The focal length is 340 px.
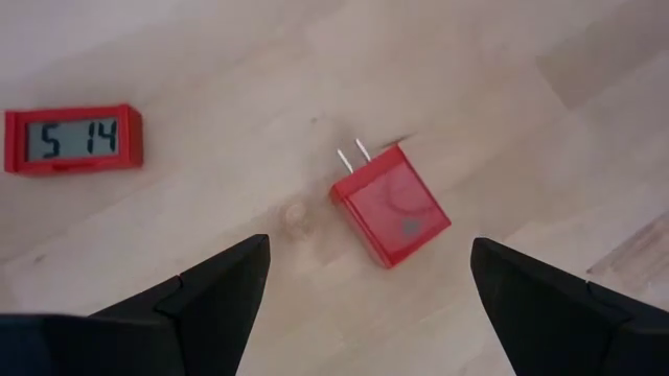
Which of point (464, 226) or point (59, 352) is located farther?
point (464, 226)

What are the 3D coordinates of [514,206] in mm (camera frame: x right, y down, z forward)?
(118, 10, 224)

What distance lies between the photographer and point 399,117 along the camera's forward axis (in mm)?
223

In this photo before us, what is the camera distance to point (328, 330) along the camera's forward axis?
19.6 cm

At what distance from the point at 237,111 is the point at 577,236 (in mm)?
239

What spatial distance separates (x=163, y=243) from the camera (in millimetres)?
191

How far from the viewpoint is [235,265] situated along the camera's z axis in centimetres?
8.2

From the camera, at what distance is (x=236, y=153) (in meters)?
0.20

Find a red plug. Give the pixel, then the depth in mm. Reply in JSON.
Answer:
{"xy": [390, 205], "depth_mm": 185}

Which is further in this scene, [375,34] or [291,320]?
[375,34]

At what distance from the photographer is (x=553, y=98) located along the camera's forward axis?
242 mm

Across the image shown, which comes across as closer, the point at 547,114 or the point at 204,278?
the point at 204,278

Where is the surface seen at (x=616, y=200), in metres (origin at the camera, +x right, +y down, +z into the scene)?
(0.196, 0.006, 0.236)

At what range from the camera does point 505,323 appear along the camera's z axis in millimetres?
87

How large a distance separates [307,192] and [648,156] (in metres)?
0.25

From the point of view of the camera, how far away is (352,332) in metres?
0.20

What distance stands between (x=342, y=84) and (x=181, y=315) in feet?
0.62

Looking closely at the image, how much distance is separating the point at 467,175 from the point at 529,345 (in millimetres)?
157
